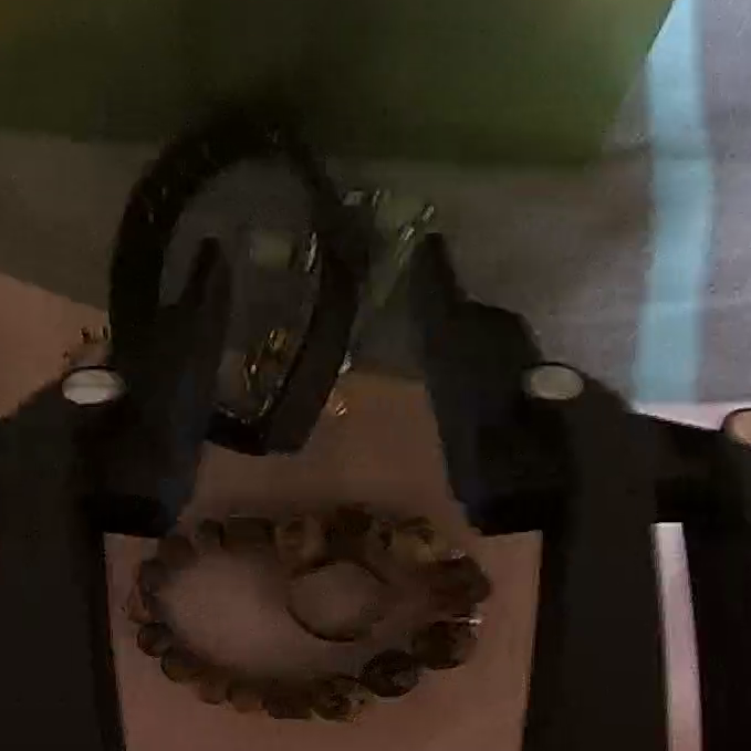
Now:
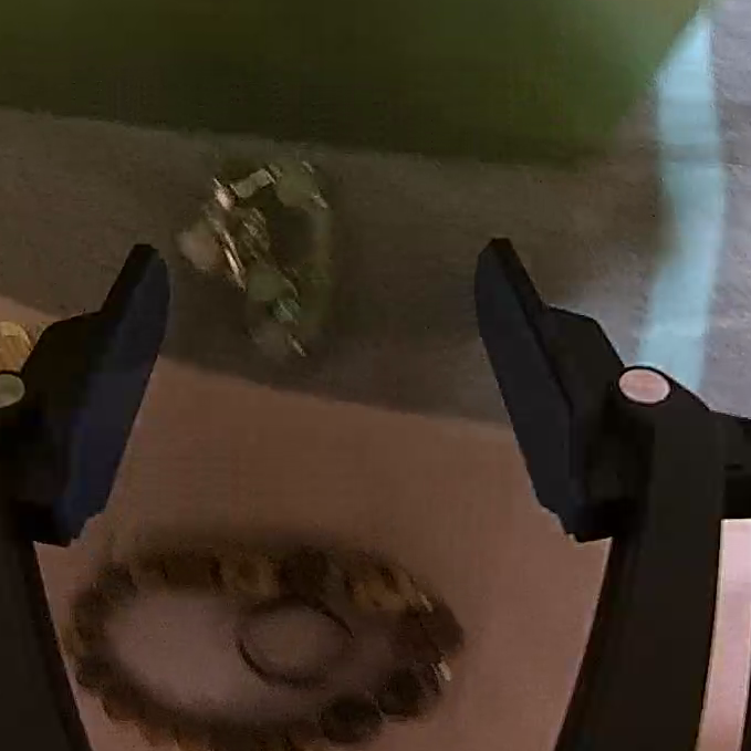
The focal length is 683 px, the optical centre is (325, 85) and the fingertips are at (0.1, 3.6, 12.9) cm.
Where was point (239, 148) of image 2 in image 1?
[277, 161]
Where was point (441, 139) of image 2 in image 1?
[455, 148]
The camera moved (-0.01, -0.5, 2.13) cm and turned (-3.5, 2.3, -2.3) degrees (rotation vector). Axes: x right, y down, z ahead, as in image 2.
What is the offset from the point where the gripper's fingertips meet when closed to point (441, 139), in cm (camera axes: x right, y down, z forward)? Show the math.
Match in image 1: (455, 148)
Lens distortion: small
Corrected for the turn = (455, 148) rotated by (3.5, -2.3, 2.3) degrees = (425, 110)
Parallax in y = 110 − 139 = -29 px
Pixels from centre = 110 − 85 = 25 px
Depth = (focal length × move down − pixels from centre × move ahead) / parallax = (683 × (-0.5) − 25 × 2.13) / (-29) = (-341.5 − 53.25) / (-29) = -394.75 / (-29) = 13.6 cm
Right of the camera = (x − centre x) × depth / focal length = (441 − 325) × 13.6 / 683 = 2.3 cm
Down from the camera = (y − centre y) × depth / focal length = (139 − 85) × 13.6 / 683 = 1.1 cm
From the fingertips = (right, down, depth) − fingertips = (2.3, 1.1, 13.6) − (0.1, 3.6, 12.9) = (2.2, -2.5, 0.7) cm
Would the fingertips close on that exact spot? no
